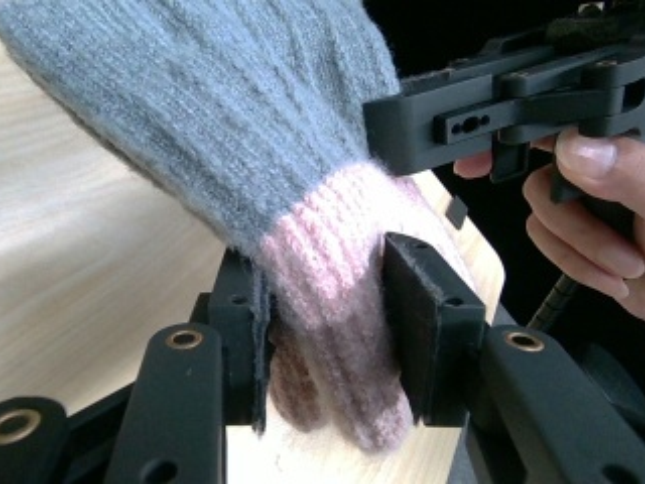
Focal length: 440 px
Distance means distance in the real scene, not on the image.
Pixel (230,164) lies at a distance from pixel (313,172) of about 19 millimeters.
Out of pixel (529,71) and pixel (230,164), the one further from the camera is pixel (529,71).
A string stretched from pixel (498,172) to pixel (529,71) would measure 61 millimeters.
